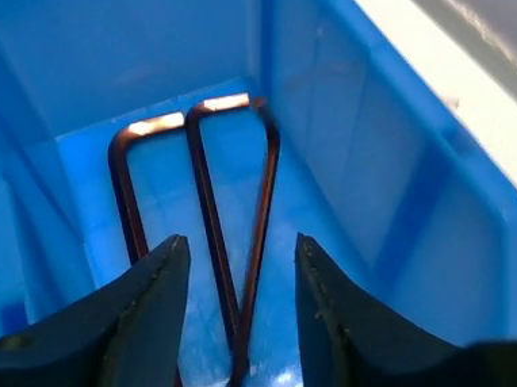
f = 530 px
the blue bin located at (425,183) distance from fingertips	7.6 cm
